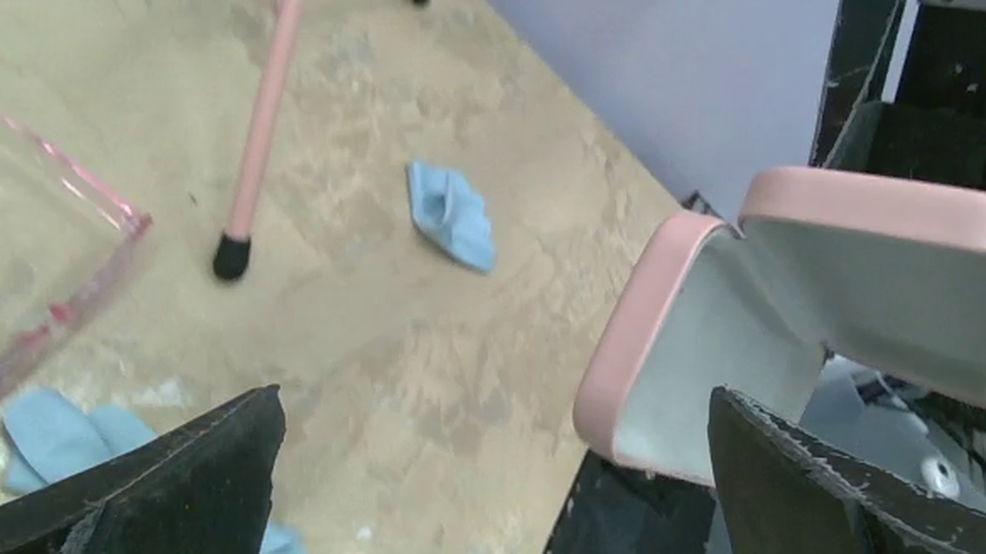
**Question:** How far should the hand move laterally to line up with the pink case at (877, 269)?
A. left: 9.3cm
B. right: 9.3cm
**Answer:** B.

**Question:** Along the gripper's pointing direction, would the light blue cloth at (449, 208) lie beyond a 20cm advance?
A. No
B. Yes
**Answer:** B.

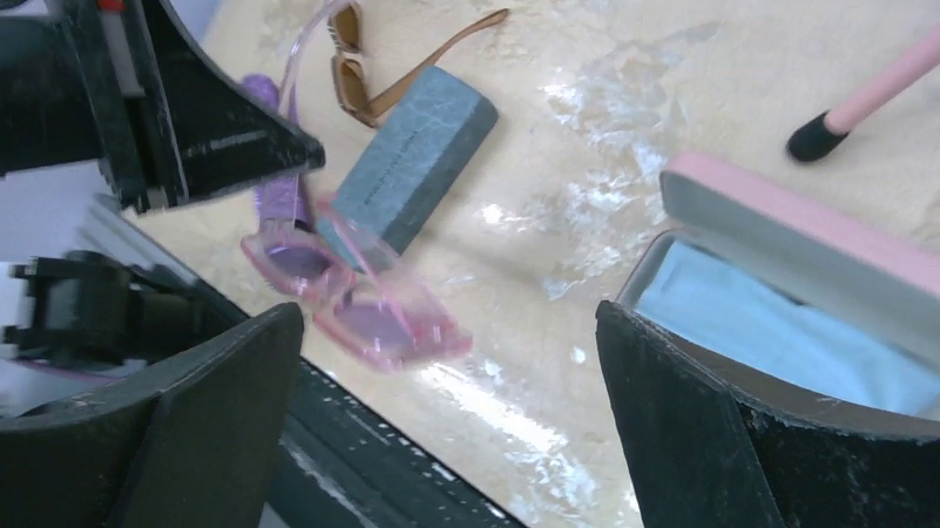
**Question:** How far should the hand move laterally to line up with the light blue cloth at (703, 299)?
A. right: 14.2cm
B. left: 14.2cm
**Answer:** A.

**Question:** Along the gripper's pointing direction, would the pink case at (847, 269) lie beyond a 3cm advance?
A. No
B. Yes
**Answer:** B.

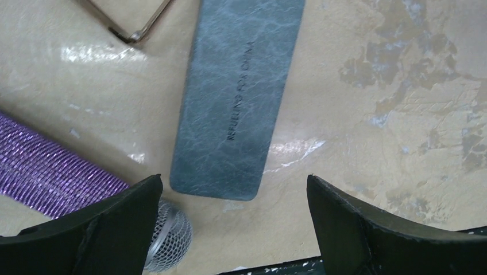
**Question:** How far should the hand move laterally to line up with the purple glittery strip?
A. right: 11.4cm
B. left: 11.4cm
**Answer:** B.

